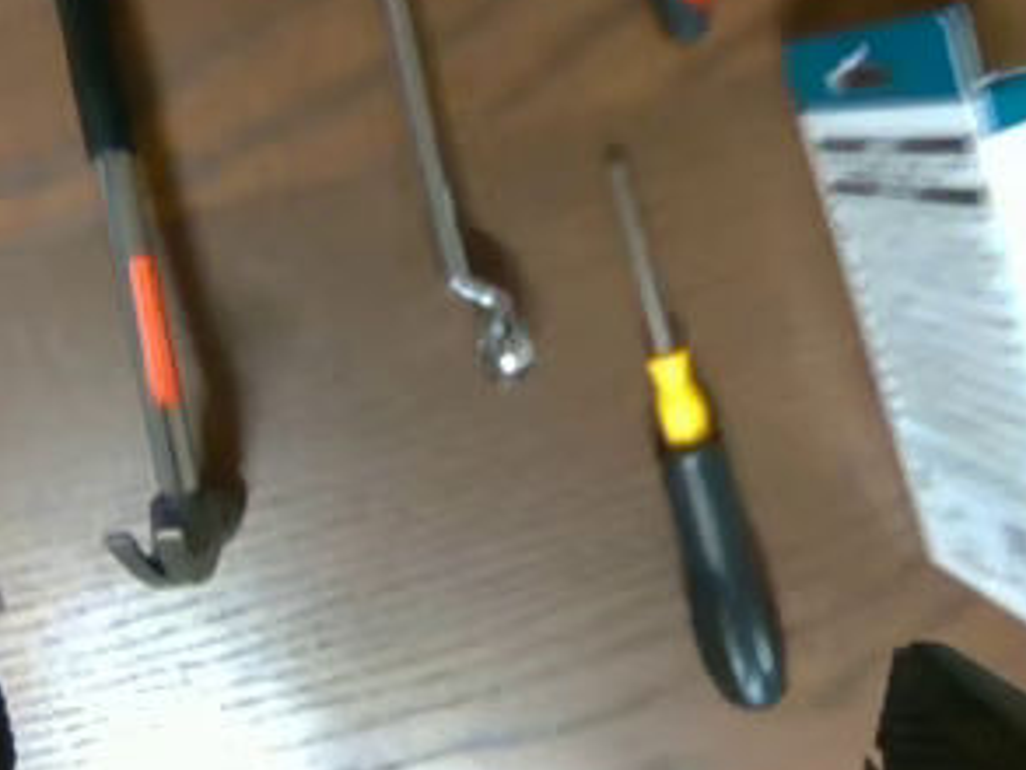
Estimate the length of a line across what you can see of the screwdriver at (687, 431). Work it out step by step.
True size ≈ 15.0 cm
Edge pixels: (616, 147), (756, 704)
Size in pixels = √((756 − 616)² + (704 − 147)²) = 574 px
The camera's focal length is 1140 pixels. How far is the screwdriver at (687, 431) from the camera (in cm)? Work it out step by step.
Depth = focal length × true size ÷ size in pixels = 1140 × 15.0 ÷ 574 = 29.8 cm
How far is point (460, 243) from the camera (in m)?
0.287
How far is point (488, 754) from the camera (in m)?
0.318
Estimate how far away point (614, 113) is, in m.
0.289
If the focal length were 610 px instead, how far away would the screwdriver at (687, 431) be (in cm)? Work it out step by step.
Depth = focal length × true size ÷ size in pixels = 610 × 15.0 ÷ 574 = 15.9 cm
